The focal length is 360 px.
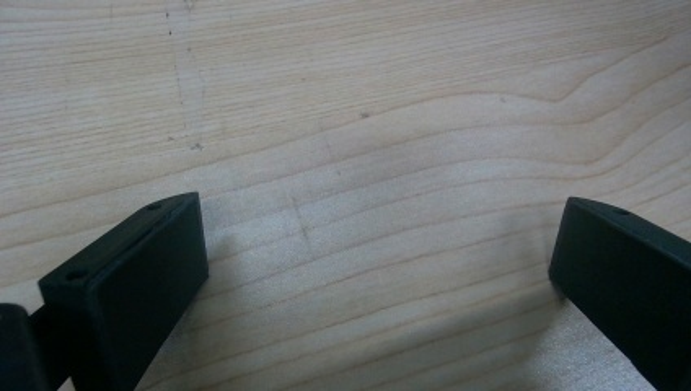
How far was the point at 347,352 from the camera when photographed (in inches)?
3.53

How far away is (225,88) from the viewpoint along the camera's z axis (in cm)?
12.4

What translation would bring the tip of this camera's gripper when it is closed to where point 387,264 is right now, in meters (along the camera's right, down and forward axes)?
(0.002, 0.012, -0.014)

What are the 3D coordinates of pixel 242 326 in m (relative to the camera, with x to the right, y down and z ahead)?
(-0.027, 0.034, 0.092)

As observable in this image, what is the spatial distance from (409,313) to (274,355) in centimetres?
3.6

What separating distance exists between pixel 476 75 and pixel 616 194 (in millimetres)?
59

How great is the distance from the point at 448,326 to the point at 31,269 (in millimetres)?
115

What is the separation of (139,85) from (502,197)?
0.420ft

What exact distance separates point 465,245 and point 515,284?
0.017 metres

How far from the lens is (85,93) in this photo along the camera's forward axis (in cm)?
12.2

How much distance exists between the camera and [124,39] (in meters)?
0.132

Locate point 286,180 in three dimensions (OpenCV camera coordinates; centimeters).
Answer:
(-1.8, -0.5, 10.9)

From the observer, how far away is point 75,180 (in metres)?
0.109

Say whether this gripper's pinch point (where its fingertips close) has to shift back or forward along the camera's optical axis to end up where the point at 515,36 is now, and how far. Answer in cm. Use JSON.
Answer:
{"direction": "forward", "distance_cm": 2.1}

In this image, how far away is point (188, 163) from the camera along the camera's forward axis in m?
0.112

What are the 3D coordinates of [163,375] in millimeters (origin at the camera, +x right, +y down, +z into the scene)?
(-45, 45, 87)

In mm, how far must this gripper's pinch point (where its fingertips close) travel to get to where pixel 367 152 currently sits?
22

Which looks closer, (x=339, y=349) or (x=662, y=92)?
(x=339, y=349)

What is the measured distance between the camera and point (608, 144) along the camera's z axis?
0.116 m

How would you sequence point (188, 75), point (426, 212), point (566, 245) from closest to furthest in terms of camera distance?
point (566, 245)
point (426, 212)
point (188, 75)

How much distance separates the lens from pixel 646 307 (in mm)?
65

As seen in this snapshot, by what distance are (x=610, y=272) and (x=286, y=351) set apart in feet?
0.247

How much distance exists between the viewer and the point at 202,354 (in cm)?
8.9

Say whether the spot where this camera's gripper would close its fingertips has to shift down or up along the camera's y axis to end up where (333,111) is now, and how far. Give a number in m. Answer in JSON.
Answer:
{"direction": "up", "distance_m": 0.036}

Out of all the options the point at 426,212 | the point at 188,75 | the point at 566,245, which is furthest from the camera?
the point at 188,75

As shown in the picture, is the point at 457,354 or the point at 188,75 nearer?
the point at 457,354
